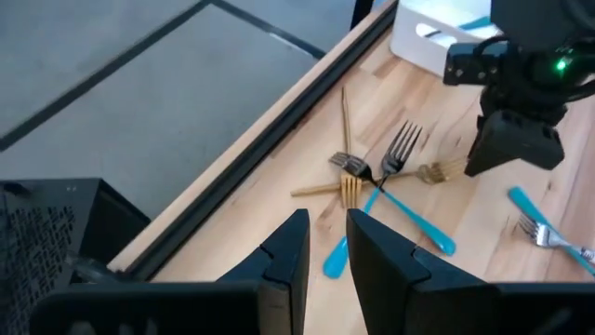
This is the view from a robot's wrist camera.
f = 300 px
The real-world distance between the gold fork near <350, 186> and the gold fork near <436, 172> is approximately 11.2 centimetres.
